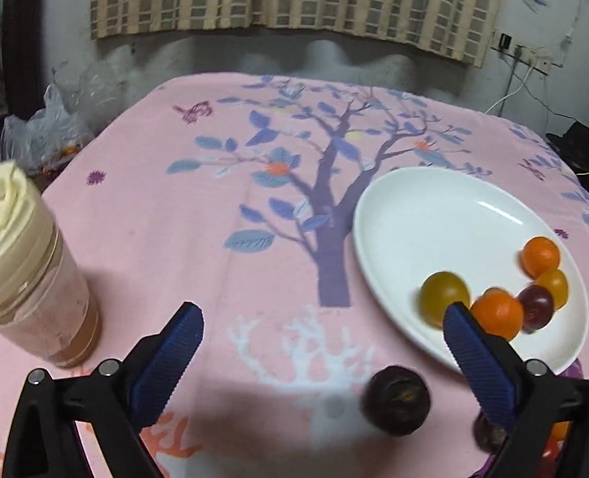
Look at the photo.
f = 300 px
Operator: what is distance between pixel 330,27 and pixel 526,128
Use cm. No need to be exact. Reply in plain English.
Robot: ~67 cm
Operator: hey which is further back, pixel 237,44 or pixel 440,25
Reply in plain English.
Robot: I'd go with pixel 237,44.
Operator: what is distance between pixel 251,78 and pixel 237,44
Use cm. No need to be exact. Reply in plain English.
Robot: It's about 48 cm.
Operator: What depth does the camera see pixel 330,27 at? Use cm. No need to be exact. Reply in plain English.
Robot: 78 cm, roughly.
